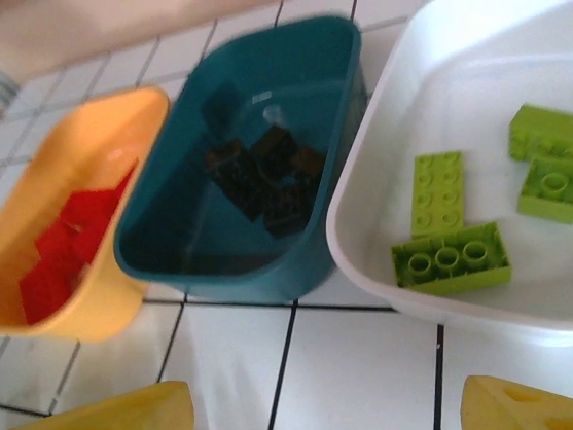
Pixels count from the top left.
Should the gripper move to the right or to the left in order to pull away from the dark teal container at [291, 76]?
right
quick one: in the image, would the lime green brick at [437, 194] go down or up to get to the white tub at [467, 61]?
up
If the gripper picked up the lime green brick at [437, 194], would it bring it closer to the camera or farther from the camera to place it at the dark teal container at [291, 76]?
farther
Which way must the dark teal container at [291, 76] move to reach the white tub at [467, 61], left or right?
right
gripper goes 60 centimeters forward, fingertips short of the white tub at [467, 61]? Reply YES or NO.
NO
